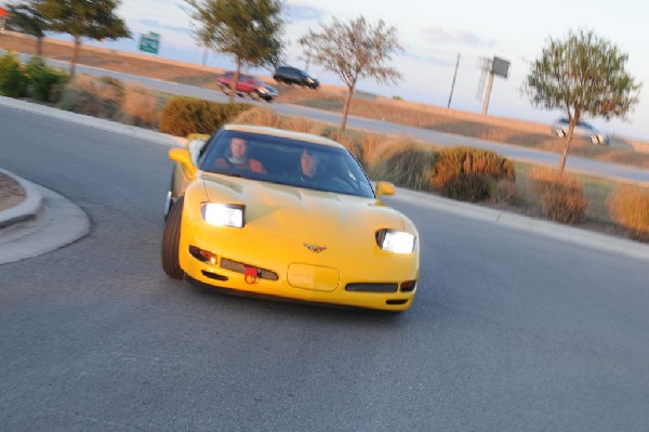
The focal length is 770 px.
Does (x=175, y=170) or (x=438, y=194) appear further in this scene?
(x=438, y=194)

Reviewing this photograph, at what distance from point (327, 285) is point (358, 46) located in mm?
22689

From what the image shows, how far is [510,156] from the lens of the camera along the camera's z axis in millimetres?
35844

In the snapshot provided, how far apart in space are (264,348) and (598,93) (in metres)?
21.9

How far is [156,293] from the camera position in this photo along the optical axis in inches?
224

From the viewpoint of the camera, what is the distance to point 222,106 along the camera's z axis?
69.1ft

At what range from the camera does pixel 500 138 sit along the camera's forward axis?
176 feet

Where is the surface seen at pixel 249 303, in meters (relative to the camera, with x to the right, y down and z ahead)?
(-0.56, 0.66, 5.78)

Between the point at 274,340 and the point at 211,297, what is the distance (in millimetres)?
961

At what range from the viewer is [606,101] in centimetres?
2433

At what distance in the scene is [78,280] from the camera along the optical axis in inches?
226

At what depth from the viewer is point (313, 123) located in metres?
20.6

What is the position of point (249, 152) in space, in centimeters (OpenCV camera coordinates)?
(-66, -56, 681)

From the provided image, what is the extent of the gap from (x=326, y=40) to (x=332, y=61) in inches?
29.4

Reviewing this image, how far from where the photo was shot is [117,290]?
222 inches

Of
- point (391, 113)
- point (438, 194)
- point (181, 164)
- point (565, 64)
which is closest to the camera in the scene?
point (181, 164)

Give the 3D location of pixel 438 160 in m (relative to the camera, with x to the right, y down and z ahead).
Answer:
(2.63, -1.27, 17.81)

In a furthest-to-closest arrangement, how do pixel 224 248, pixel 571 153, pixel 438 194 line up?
pixel 571 153 > pixel 438 194 > pixel 224 248

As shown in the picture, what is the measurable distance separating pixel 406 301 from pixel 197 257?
1577 mm

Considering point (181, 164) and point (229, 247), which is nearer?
point (229, 247)

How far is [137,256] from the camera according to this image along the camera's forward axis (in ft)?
22.2

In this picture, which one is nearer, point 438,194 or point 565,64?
point 438,194

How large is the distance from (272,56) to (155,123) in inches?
251
